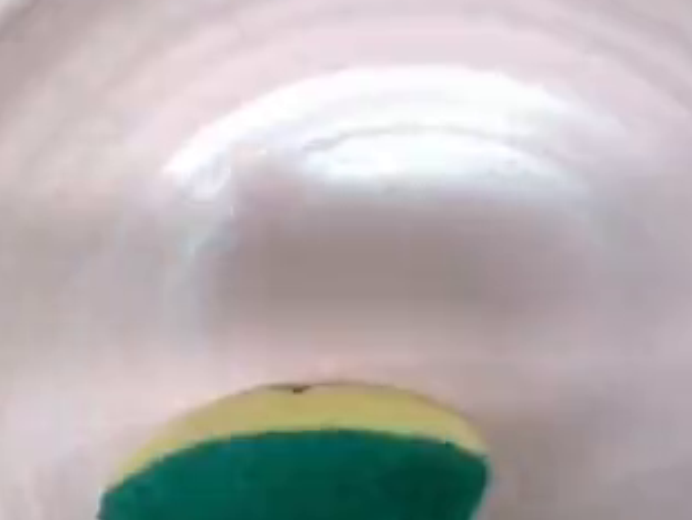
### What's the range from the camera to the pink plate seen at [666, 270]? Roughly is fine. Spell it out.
Fifteen centimetres

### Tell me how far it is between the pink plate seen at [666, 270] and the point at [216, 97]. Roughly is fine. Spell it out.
Eight centimetres

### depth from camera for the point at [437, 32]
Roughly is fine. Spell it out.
Fifteen centimetres

